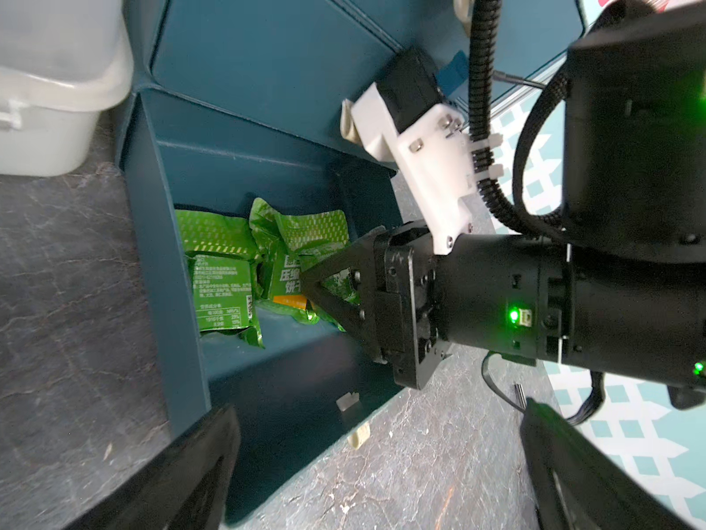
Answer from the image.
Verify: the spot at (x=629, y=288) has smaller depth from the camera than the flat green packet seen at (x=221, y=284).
Yes.
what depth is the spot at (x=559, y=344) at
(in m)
0.118
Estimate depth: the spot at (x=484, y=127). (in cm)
12.2
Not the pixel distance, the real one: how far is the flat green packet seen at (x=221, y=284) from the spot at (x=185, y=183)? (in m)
0.074
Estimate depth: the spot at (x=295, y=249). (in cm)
21.2
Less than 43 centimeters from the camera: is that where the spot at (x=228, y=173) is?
Yes.
